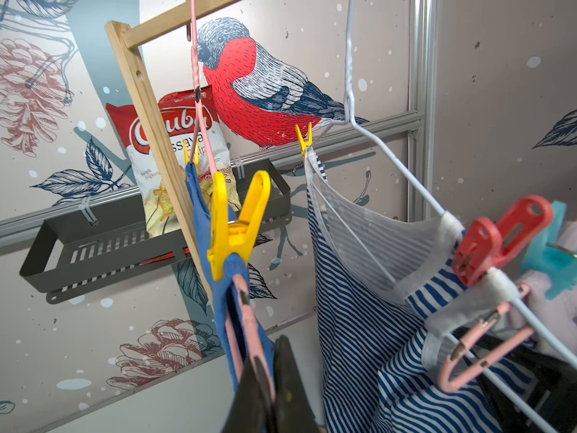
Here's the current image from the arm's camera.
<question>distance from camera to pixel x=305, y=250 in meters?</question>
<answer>0.685</answer>
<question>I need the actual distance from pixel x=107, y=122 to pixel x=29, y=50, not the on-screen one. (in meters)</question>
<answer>0.136</answer>
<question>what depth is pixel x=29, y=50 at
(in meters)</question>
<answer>0.342</answer>
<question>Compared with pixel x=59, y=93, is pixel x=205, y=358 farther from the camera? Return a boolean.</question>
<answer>true</answer>
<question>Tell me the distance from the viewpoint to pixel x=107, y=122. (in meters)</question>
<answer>0.414</answer>
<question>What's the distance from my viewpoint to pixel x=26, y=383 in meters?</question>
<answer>0.477</answer>
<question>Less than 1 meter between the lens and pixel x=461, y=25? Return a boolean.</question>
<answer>true</answer>
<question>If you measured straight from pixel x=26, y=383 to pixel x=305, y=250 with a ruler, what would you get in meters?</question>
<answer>0.694</answer>
